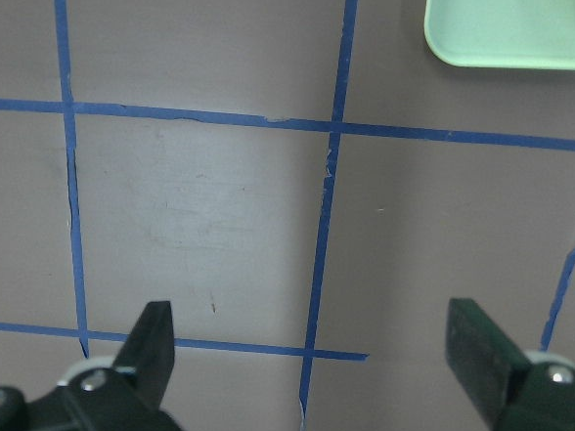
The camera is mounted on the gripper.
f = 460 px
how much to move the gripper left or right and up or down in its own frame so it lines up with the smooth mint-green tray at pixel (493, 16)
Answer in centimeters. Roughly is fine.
right 16 centimetres, up 14 centimetres

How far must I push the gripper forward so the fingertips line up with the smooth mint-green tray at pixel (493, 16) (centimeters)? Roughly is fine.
25 centimetres

